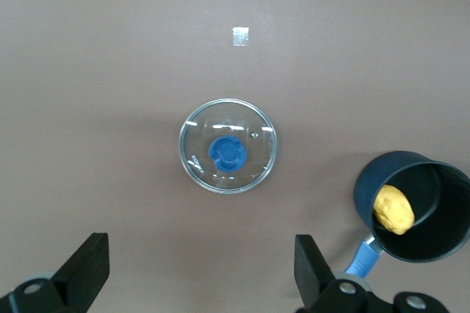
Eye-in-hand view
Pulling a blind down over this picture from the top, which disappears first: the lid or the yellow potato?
The lid.
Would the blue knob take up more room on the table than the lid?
No.
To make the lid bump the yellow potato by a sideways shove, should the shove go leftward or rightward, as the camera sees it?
Rightward.
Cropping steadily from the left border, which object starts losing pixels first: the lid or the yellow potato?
The lid.
